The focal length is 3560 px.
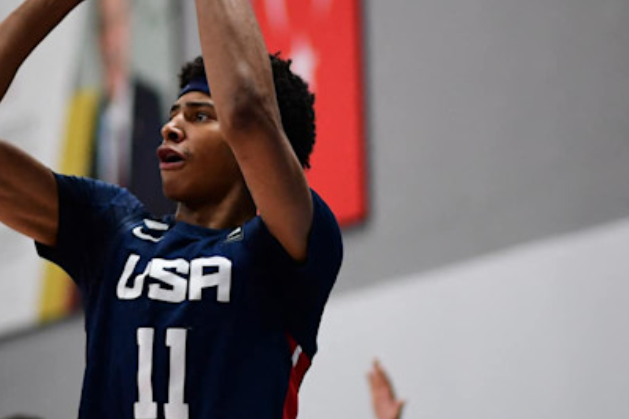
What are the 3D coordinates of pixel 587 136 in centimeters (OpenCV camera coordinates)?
(124, -33, 1625)

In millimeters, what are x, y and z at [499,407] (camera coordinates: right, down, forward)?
(884, 944, 17056)

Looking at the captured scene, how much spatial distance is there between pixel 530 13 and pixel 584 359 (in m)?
1.91

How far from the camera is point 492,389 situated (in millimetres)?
17149

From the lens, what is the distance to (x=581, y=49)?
644 inches

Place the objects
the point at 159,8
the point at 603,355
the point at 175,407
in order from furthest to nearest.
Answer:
the point at 159,8 > the point at 603,355 > the point at 175,407

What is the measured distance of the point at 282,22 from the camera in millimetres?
20456

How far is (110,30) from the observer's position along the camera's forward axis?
24272mm

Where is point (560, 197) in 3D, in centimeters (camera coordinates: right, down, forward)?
(114, -5, 1655)

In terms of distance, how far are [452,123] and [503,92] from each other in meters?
0.73

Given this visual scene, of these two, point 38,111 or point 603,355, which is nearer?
point 603,355

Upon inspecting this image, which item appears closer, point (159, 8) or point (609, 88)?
point (609, 88)

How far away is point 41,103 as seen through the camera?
84.9 ft

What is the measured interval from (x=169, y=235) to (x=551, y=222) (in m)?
10.0

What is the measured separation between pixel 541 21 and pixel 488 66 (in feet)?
2.34

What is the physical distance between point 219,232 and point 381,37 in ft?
40.9

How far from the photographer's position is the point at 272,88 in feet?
20.7

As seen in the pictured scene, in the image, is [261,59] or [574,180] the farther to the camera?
[574,180]

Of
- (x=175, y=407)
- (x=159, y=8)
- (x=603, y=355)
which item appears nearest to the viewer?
(x=175, y=407)

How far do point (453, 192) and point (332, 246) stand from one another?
11516 millimetres

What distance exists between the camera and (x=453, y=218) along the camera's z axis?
1794cm

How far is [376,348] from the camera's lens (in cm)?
1881

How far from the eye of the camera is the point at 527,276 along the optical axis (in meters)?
16.8
